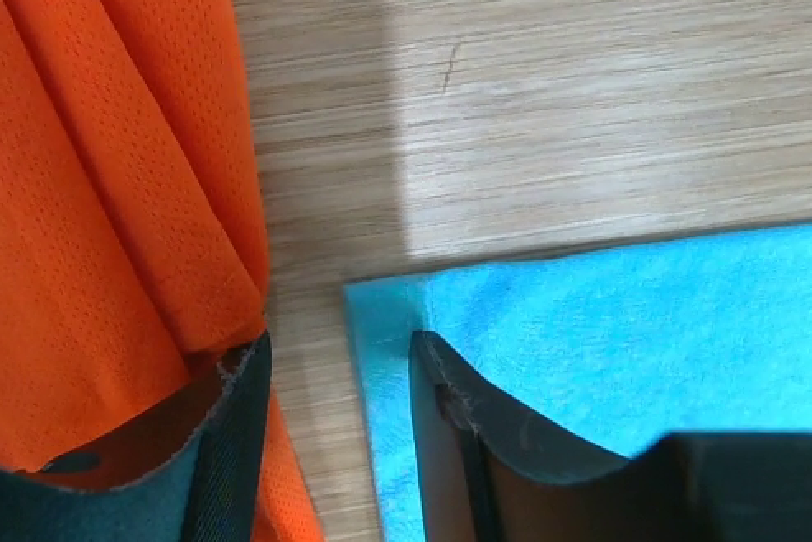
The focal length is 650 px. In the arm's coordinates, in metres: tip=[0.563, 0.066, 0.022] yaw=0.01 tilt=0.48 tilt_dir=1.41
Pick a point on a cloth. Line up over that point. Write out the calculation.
Cloth: pixel (748, 330)
Where the gripper would land: (341, 327)
Gap right in the picture ≈ 0.106 m
Gap up in the picture ≈ -0.007 m
Picture right, in the arm's axes = (cos(yaw), sin(yaw)) = (cos(0.01), sin(0.01)) = (1.000, 0.010)
Picture up, in the arm's axes = (-sin(yaw), cos(yaw)) = (-0.010, 1.000)
Move = gap right · picture right + gap up · picture up = 0.106 · (1.000, 0.010) + (-0.007) · (-0.010, 1.000) = (0.106, -0.006) m
New position = tip + move = (0.563, 0.066) + (0.106, -0.006) = (0.669, 0.060) m
Length of the move = √(0.106² + (-0.006)²) = 0.106 m
Lined up before the move (within 0.02 m)? 0.106 ≥ 0.02, so no
